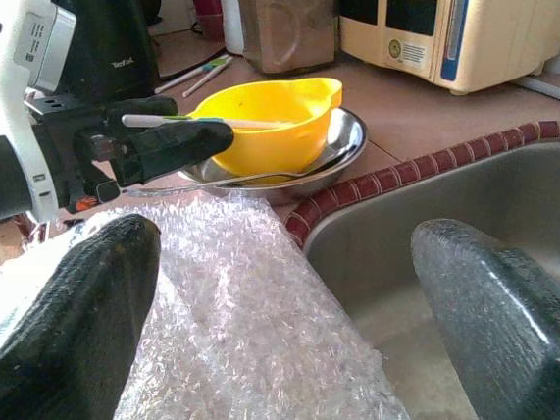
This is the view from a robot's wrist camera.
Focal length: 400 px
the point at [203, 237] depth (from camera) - 24.2 cm
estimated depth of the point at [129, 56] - 48.9 cm
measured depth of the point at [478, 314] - 7.3 cm
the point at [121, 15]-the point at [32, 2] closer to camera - the point at [32, 2]
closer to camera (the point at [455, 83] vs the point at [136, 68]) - the point at [455, 83]
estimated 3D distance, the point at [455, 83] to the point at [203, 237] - 30.0 cm
